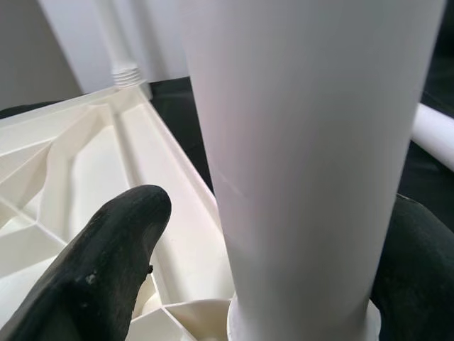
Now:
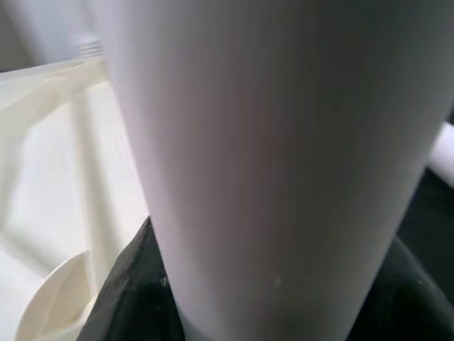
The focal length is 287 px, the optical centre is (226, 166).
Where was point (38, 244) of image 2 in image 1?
hidden
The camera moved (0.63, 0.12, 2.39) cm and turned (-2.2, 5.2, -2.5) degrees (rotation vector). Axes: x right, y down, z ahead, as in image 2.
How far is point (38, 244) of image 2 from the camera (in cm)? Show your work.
Same point in image 1: hidden, so can't triangulate
Estimated depth ≈ 20.7 cm
